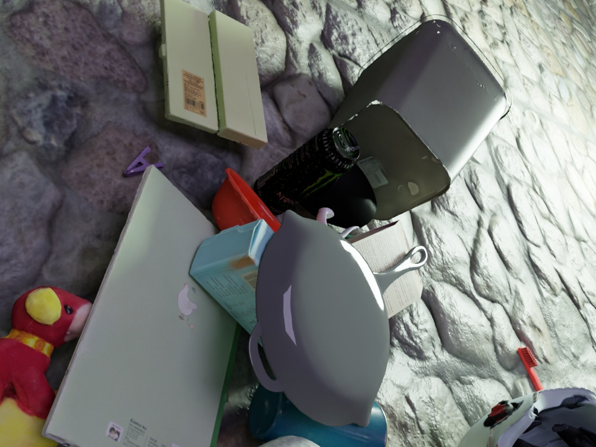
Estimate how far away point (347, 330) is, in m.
0.57
